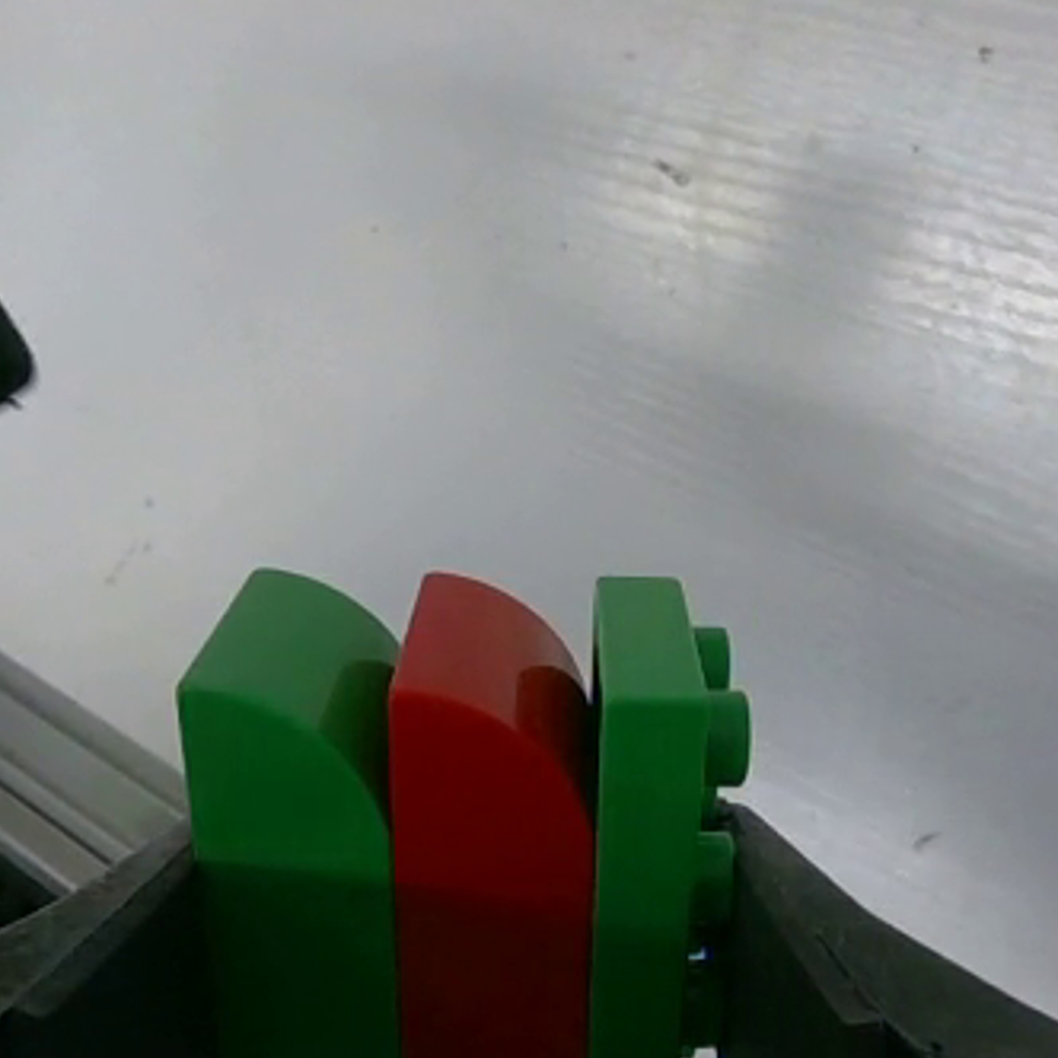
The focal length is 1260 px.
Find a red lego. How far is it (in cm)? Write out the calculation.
Location: (492, 839)
Endpoints: (396, 892), (590, 885)
Size in the image = sqrt((590 - 396)**2 + (892 - 885)**2) = 194 px
Real size ~ 1.9 cm
Depth = focal length * real size / size in the image = 1260 * 1.9 / 194 = 12.3 cm
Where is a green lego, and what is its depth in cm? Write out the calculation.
Location: (288, 686)
Endpoints: (193, 834), (388, 832)
Size in the image = sqrt((388 - 193)**2 + (834 - 832)**2) = 195 px
Real size ~ 1.9 cm
Depth = focal length * real size / size in the image = 1260 * 1.9 / 195 = 12.3 cm
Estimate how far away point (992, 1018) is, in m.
0.084
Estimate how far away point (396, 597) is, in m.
0.385
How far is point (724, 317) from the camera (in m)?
0.312
